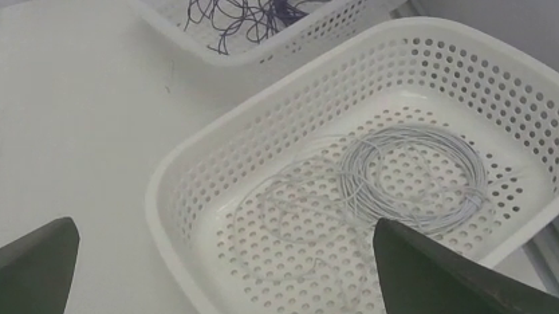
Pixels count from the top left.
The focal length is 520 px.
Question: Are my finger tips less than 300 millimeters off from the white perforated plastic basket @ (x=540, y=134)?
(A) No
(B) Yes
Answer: A

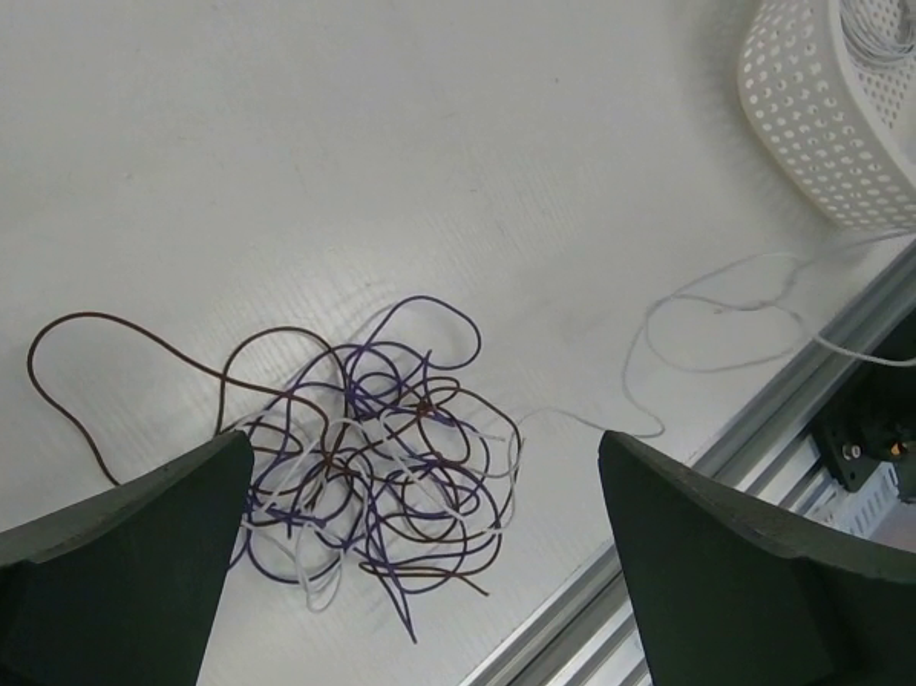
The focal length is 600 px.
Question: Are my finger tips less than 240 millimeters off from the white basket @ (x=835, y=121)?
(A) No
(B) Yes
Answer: A

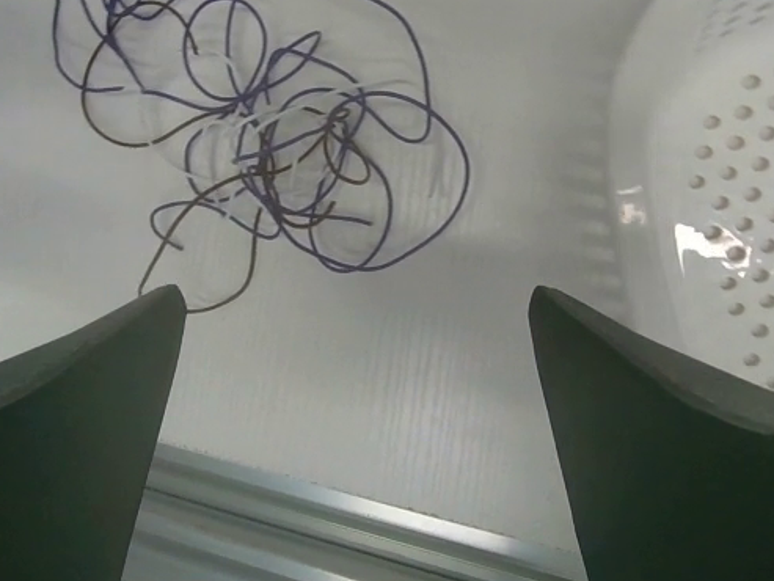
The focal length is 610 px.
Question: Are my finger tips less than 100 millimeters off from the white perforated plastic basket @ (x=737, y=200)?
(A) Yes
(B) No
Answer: B

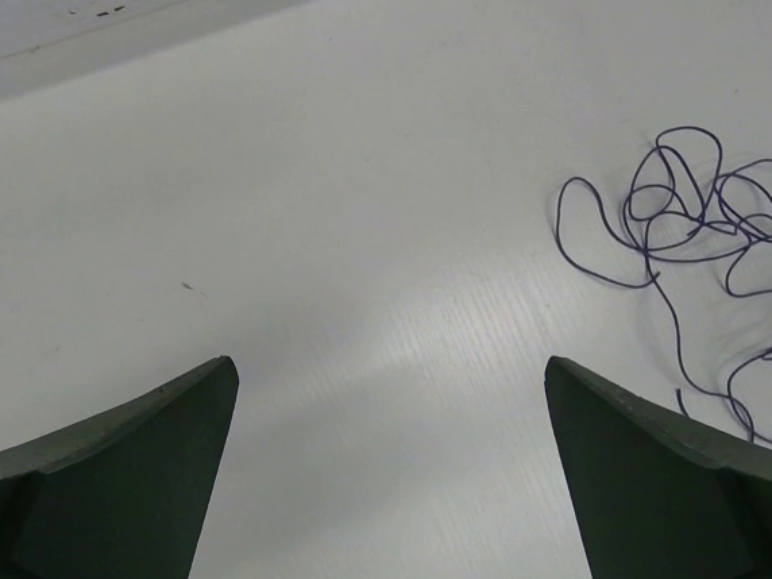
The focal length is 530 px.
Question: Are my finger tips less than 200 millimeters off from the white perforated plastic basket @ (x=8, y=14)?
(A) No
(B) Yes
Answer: A

